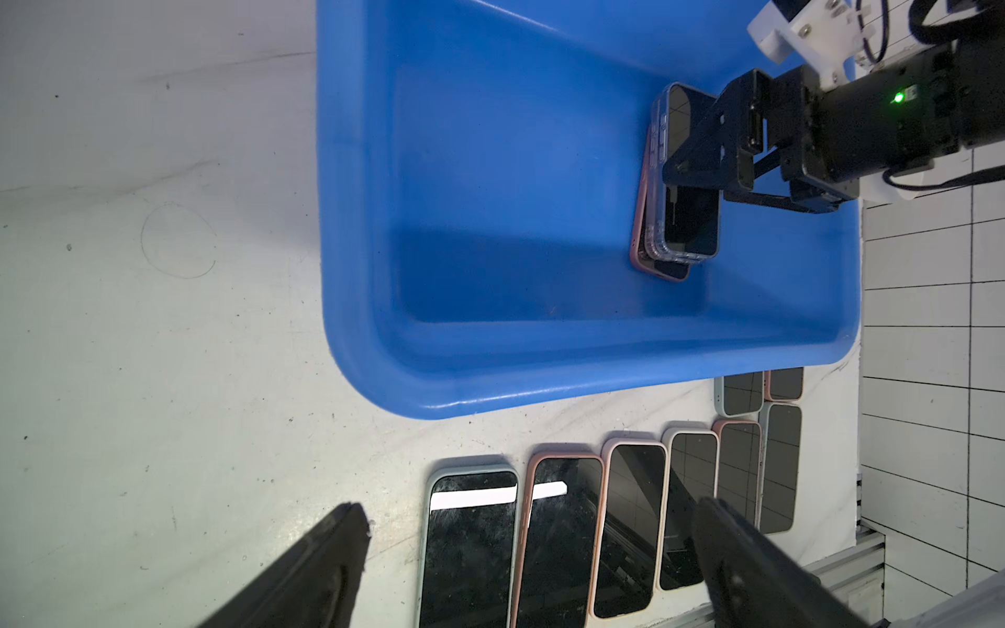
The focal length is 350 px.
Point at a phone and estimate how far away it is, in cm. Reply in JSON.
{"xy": [469, 530], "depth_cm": 27.5}
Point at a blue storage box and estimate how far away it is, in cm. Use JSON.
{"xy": [483, 108], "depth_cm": 28.5}
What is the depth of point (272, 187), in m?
0.225
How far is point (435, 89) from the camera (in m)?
0.269
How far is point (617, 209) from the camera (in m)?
0.337
